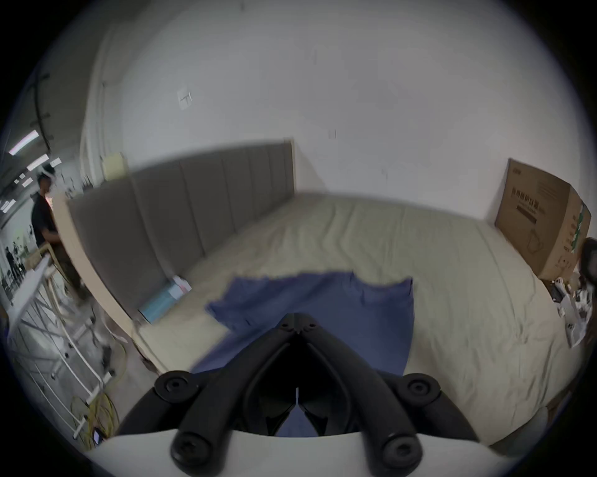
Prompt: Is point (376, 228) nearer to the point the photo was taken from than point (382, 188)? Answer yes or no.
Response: yes

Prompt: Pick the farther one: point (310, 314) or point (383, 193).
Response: point (383, 193)

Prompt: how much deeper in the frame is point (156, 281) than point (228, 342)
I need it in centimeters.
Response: 8.7

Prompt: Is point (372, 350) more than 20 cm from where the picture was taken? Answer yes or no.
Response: yes

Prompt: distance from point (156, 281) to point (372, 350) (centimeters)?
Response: 53.4

